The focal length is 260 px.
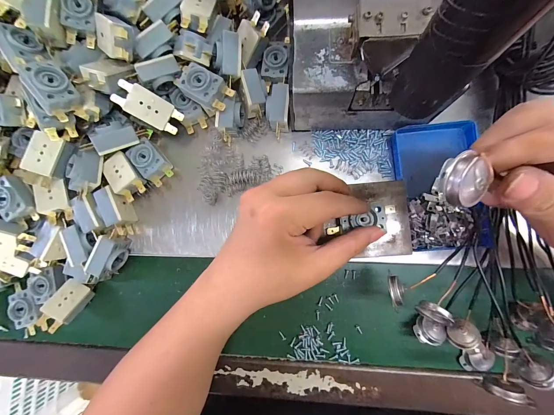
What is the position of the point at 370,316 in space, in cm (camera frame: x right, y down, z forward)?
(9.4, 11.0, 26.7)

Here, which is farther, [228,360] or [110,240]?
[228,360]

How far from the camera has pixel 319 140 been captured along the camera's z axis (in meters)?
0.261

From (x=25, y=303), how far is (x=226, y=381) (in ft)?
0.741

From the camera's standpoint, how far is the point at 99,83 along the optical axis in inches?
8.86

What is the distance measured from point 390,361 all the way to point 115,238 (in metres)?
0.292

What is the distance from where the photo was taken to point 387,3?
162 mm

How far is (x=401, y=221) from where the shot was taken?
0.737ft

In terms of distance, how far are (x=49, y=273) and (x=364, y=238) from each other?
321mm

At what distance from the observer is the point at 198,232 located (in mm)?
264

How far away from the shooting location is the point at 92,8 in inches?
9.01

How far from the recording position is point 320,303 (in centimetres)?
27.0

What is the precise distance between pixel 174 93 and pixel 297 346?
28.1cm

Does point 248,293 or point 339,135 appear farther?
point 339,135

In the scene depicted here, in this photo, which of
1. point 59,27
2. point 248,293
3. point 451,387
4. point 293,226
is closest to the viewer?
point 293,226

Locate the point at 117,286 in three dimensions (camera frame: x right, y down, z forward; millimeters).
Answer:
(-177, 87, 294)

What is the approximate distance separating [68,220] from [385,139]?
1.022 feet

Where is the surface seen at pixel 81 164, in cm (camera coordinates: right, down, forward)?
(-18.1, -4.0, 24.5)

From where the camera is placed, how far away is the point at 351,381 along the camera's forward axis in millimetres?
260

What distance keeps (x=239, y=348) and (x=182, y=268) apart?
0.337 ft

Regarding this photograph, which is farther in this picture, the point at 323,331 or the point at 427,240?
the point at 323,331

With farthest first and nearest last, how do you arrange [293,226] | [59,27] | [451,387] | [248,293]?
1. [451,387]
2. [59,27]
3. [248,293]
4. [293,226]

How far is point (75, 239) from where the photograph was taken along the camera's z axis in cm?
24.6
